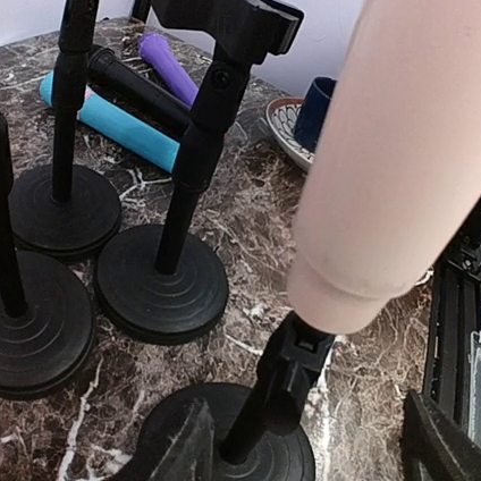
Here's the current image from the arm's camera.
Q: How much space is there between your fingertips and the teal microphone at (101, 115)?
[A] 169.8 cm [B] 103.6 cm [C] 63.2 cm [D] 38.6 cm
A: D
